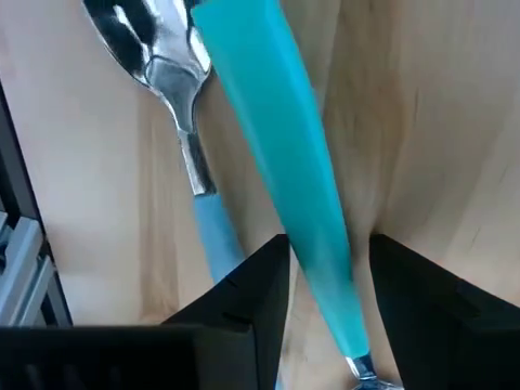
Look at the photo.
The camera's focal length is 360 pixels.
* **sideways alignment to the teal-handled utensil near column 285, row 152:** 1.5 cm to the left
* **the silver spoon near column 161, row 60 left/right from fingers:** 4.5 cm to the left
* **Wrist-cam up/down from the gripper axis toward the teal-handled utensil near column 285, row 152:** up
